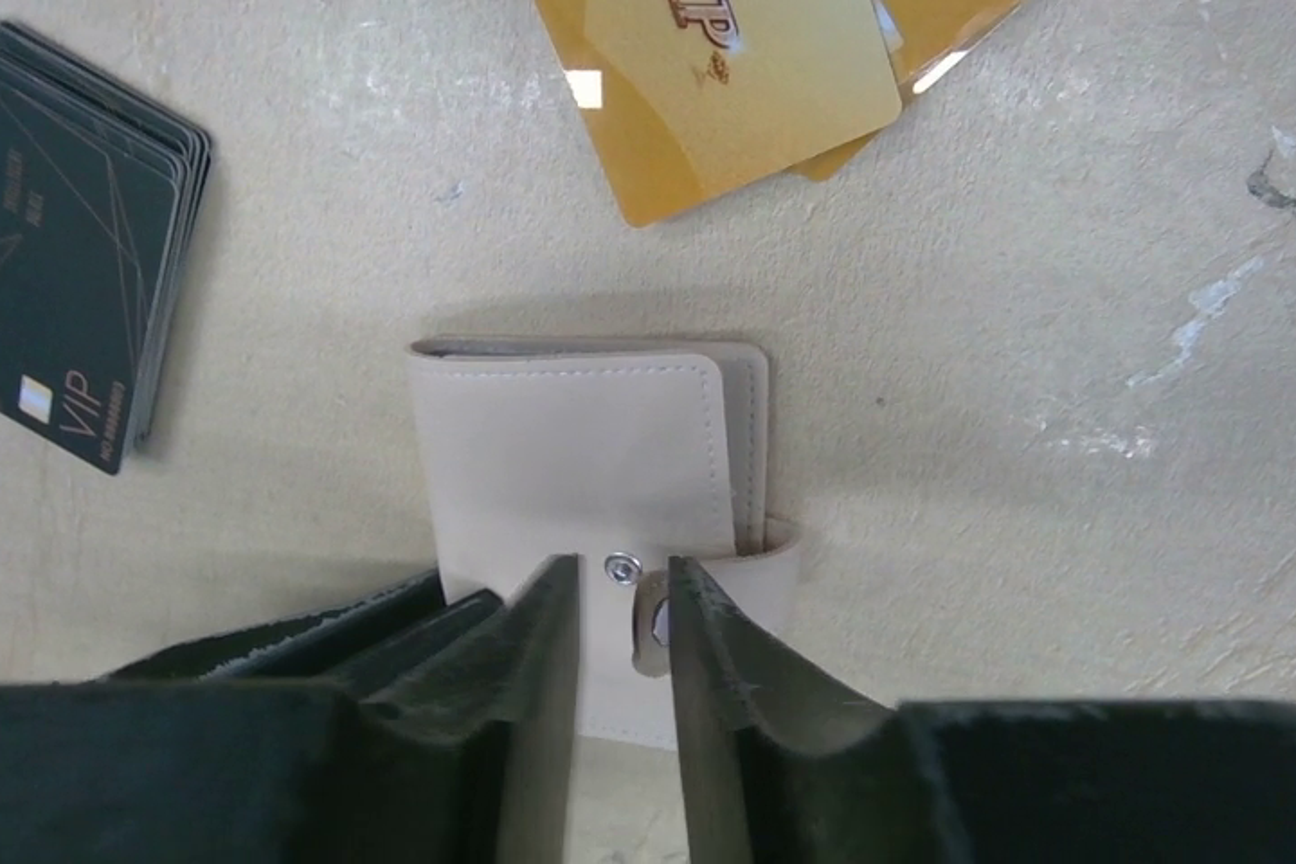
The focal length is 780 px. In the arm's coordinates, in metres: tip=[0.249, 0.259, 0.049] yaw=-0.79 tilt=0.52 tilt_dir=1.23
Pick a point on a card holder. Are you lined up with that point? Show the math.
Card holder: pixel (591, 436)
Where the gripper would land: (653, 524)
Gap right in the image: about -0.014 m
Gap up in the image: about 0.020 m
Image right, in the arm's axes = (cos(yaw), sin(yaw)) = (cos(-0.79), sin(-0.79)) = (0.704, -0.710)
Image up, in the arm's axes = (-sin(yaw), cos(yaw)) = (0.710, 0.704)
Move = gap right * image right + gap up * image up = -0.014 * (0.704, -0.710) + 0.020 * (0.710, 0.704) = (0.004, 0.024) m
New position = tip + move = (0.249, 0.259) + (0.004, 0.024) = (0.253, 0.283) m
Distance to move = sqrt(0.004^2 + 0.024^2) = 0.024 m
Lined up (within 0.02 m)? 0.024 >= 0.02, so no
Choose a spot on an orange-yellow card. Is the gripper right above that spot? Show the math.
Orange-yellow card: pixel (724, 85)
Where the gripper would land: (653, 524)
Gap right in the image: about 0.012 m
Gap up in the image: about 0.088 m
Image right, in the arm's axes = (cos(yaw), sin(yaw)) = (cos(-0.79), sin(-0.79)) = (0.704, -0.710)
Image up, in the arm's axes = (-sin(yaw), cos(yaw)) = (0.710, 0.704)
Move = gap right * image right + gap up * image up = 0.012 * (0.704, -0.710) + 0.088 * (0.710, 0.704) = (0.071, 0.053) m
New position = tip + move = (0.249, 0.259) + (0.071, 0.053) = (0.320, 0.312) m
Distance to move = sqrt(0.071^2 + 0.053^2) = 0.089 m
Lined up (within 0.02 m)? 0.089 >= 0.02, so no
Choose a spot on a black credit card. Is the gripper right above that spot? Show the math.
Black credit card: pixel (78, 161)
Where the gripper would land: (653, 524)
Gap right in the image: about -0.131 m
Gap up in the image: about 0.075 m
Image right, in the arm's axes = (cos(yaw), sin(yaw)) = (cos(-0.79), sin(-0.79)) = (0.704, -0.710)
Image up, in the arm's axes = (-sin(yaw), cos(yaw)) = (0.710, 0.704)
Move = gap right * image right + gap up * image up = -0.131 * (0.704, -0.710) + 0.075 * (0.710, 0.704) = (-0.039, 0.146) m
New position = tip + move = (0.249, 0.259) + (-0.039, 0.146) = (0.210, 0.405) m
Distance to move = sqrt((-0.039)^2 + 0.146^2) = 0.151 m
Lined up (within 0.02 m)? 0.151 >= 0.02, so no
